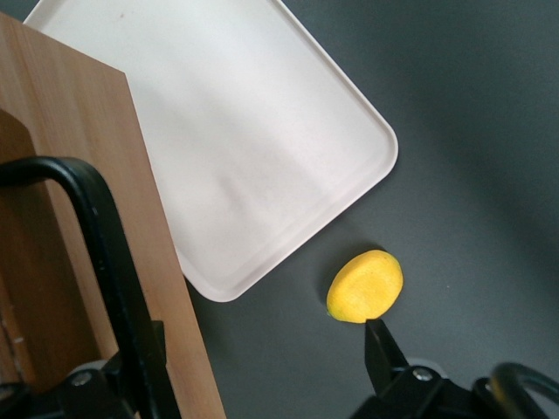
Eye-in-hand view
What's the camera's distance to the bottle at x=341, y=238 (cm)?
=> No bottle visible
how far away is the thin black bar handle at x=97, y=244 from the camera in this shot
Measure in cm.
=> 10.2
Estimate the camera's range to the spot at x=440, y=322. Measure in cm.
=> 35.3
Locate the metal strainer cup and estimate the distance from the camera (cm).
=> Metal strainer cup not found
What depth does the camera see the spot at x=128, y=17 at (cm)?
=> 35.5
